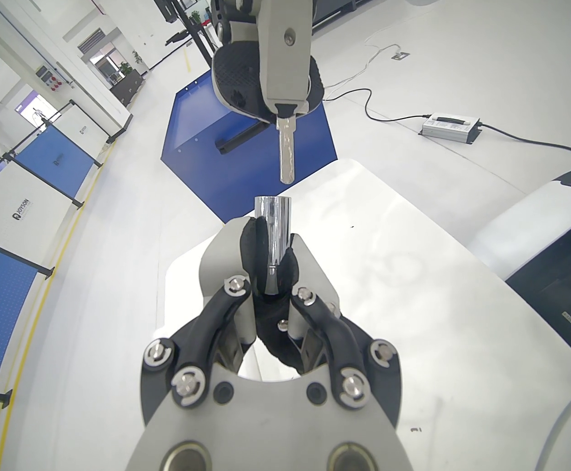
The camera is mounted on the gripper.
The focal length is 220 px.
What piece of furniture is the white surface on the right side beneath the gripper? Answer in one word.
Table
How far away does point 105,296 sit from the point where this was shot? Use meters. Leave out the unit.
1.7
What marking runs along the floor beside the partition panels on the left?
A yellow line
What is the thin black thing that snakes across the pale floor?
A cable
